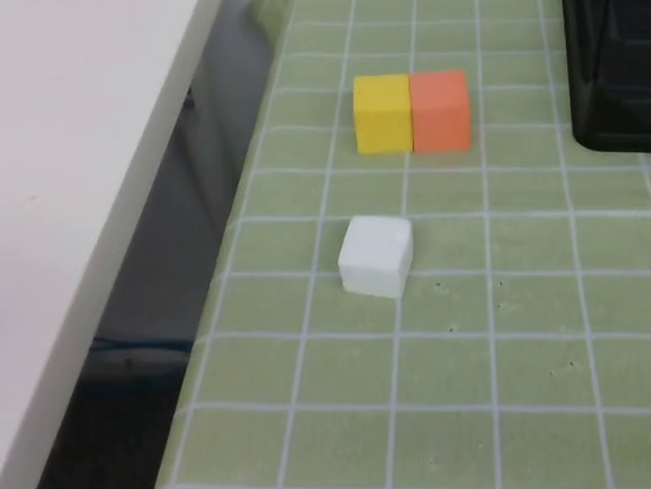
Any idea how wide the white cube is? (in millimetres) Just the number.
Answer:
40
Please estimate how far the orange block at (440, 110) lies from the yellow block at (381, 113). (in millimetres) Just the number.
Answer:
37
